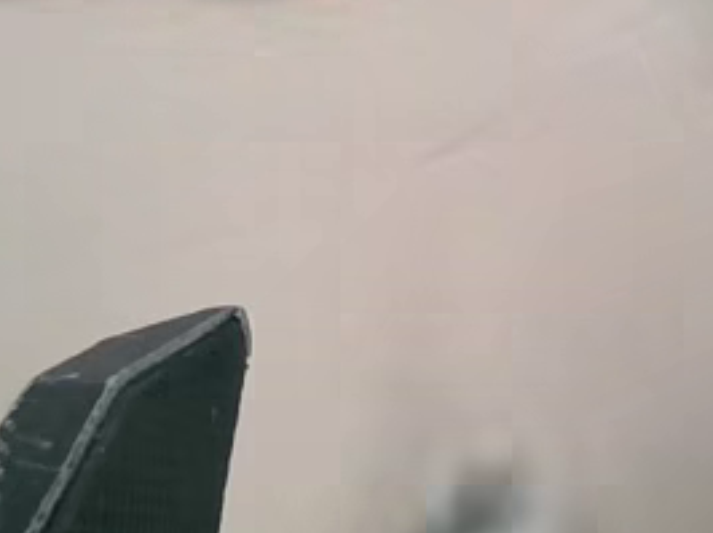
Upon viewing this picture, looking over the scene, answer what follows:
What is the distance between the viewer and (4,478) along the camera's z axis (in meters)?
0.070

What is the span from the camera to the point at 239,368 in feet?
0.336

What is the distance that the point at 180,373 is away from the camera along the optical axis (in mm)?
86

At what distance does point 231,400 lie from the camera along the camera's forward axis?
99 mm

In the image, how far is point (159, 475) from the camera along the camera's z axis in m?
0.080
